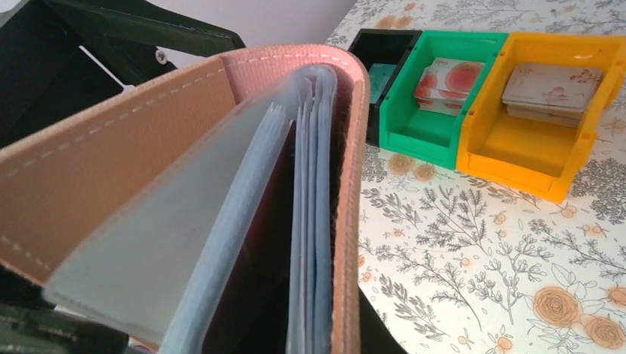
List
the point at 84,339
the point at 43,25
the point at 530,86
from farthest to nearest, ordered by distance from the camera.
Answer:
the point at 530,86 → the point at 43,25 → the point at 84,339

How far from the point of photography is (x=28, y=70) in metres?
0.120

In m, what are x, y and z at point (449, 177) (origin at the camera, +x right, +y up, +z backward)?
(0.192, 0.000, -0.451)

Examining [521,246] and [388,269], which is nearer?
[521,246]

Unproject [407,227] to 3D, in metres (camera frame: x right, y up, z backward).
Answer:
(0.133, -0.071, -0.452)

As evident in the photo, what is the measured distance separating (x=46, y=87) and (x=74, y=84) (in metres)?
0.013

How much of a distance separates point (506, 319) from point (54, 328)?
0.408m

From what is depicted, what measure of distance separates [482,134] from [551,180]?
0.102 meters

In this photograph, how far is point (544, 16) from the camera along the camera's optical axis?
1.555 feet

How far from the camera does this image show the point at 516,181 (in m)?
0.369

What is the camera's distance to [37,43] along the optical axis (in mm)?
121

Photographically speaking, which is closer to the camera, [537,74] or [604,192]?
[604,192]

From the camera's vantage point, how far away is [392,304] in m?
0.420

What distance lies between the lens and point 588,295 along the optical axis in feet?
1.057

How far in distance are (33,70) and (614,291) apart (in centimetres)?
47.3

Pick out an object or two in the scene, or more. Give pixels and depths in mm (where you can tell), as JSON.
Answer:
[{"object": "dark red card", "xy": [255, 281]}, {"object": "orange bin", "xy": [533, 158], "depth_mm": 399}, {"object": "green bin", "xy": [434, 132], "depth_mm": 489}, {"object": "black bin", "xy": [386, 42], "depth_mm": 537}]

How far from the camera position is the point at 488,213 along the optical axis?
0.404 m

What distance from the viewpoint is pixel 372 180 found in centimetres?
51.4
